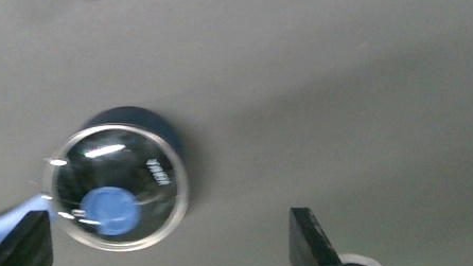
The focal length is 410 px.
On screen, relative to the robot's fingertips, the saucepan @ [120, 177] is higher.
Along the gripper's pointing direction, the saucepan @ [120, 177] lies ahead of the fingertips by 13 inches.
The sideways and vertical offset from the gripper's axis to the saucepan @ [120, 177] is 3 inches to the left and 3 inches down.
